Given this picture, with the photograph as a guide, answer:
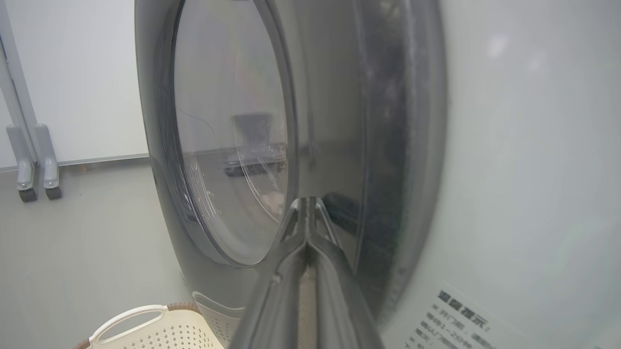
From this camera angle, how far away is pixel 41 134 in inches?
34.42

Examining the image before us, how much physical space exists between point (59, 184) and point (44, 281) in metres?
0.561

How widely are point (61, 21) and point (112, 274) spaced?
0.888 m

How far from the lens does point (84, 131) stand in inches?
37.96

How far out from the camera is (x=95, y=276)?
1.971 feet

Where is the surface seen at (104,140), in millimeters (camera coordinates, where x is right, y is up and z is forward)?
(-900, 150, 1022)

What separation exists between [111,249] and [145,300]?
23.3 centimetres

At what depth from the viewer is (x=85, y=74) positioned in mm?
885

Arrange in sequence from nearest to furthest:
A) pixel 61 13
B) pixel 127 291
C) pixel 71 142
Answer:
pixel 127 291
pixel 61 13
pixel 71 142

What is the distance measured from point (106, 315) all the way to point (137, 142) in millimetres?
829

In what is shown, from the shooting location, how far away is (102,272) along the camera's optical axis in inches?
24.18

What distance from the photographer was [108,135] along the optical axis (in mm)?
1022

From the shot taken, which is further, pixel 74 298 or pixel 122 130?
pixel 122 130

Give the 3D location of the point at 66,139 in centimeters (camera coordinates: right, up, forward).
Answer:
(-99.5, 14.4, 94.0)

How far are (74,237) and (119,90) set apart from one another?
2.009 ft

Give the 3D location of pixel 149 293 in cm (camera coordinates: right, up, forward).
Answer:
(-40.1, -29.7, 58.8)

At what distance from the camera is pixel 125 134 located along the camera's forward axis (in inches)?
41.78

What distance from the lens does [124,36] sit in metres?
0.904

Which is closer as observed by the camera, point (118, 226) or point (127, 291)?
point (127, 291)

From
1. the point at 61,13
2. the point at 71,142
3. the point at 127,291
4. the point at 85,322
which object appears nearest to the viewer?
the point at 85,322

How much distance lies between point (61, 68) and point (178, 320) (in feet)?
3.395

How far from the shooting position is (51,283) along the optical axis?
555 mm
